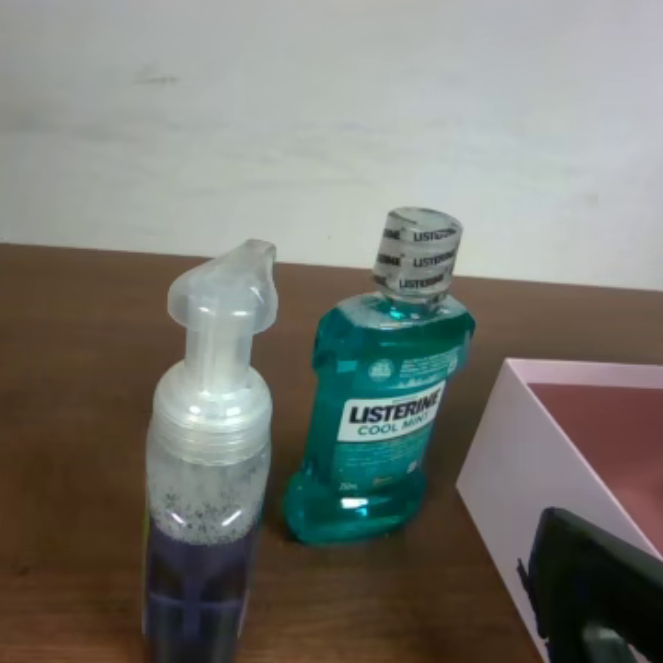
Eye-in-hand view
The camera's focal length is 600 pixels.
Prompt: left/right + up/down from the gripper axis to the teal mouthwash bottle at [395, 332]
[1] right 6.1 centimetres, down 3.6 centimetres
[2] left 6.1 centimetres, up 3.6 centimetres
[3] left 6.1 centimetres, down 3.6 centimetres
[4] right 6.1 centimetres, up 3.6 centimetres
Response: 1

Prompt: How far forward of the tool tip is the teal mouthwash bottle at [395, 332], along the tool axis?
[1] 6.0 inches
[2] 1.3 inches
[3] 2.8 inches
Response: 1

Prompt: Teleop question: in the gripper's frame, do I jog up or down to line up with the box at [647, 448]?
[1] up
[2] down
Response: 2

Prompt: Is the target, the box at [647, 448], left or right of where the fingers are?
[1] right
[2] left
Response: 1

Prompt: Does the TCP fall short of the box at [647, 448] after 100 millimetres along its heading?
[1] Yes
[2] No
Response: 1

